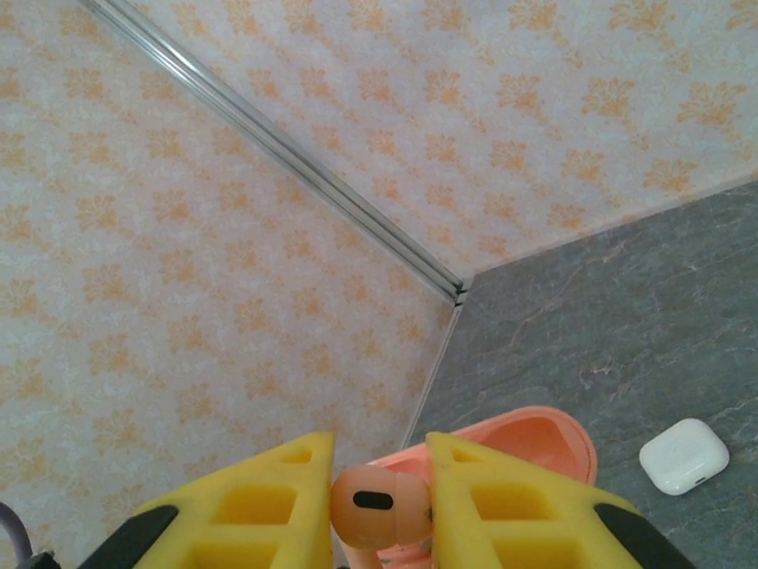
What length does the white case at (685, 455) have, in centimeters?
5.9
